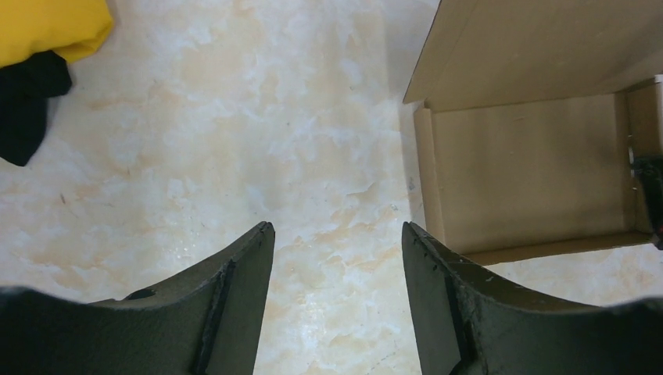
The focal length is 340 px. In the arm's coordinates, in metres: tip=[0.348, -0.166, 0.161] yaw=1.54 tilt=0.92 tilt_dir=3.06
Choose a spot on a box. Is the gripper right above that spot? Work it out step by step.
Box: at (535, 82)
Going straight down, the gripper lands at: (324, 218)
Gap right in the image ≈ 0.162 m
Gap up in the image ≈ 0.109 m
Image right, in the arm's axes = (cos(yaw), sin(yaw)) = (cos(1.54), sin(1.54)) = (0.031, 1.000)
Image up, in the arm's axes = (-sin(yaw), cos(yaw)) = (-1.000, 0.031)
Move = gap right * image right + gap up * image up = 0.162 * (0.031, 1.000) + 0.109 * (-1.000, 0.031) = (-0.104, 0.165) m
New position = tip + move = (0.348, -0.166) + (-0.104, 0.165) = (0.244, -0.001) m
Distance to move = sqrt((-0.104)^2 + 0.165^2) = 0.195 m
Lined up (within 0.02 m)? 0.195 >= 0.02, so no
